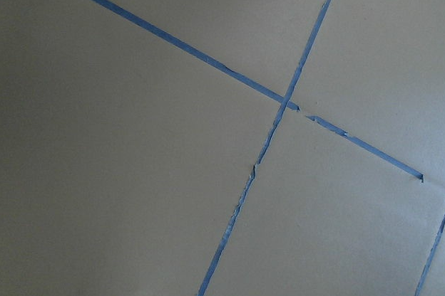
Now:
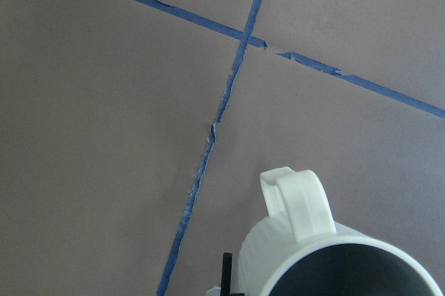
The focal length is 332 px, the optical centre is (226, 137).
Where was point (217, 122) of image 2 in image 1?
[258, 163]
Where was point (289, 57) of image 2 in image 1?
[313, 120]
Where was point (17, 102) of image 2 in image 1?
[112, 135]
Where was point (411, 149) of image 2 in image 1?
[387, 194]
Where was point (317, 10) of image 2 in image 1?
[337, 86]
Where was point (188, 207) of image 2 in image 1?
[229, 226]
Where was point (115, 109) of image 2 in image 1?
[185, 147]
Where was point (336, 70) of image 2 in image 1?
[345, 132]
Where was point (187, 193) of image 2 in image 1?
[229, 216]
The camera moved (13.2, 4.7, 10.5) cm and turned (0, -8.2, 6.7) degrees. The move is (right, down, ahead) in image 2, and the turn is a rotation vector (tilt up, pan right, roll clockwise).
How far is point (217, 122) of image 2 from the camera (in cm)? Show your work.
Match in image 1: (258, 163)
Lens distortion: small
Corrected for the turn = (258, 163) rotated by (0, 8.2, -6.7) degrees = (310, 157)
Shift in x = 310 − 217 = 93 px
Pixels from centre = 310 − 226 = 84 px
Depth = (focal length × move right − pixels from centre × move ahead) / shift = (332 × 13.2 − 84 × 10.5) / 93 = (4382.4 − 882) / 93 = 3500.4 / 93 = 37.6 cm
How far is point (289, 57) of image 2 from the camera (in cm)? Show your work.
Match in image 1: (313, 120)
Lens distortion: small
Corrected for the turn = (313, 120) rotated by (0, 8.2, -6.7) degrees = (363, 106)
Shift in x = 363 − 289 = 74 px
Pixels from centre = 363 − 226 = 137 px
Depth = (focal length × move right − pixels from centre × move ahead) / shift = (332 × 13.2 − 137 × 10.5) / 74 = (4382.4 − 1438.5) / 74 = 2943.9 / 74 = 39.8 cm
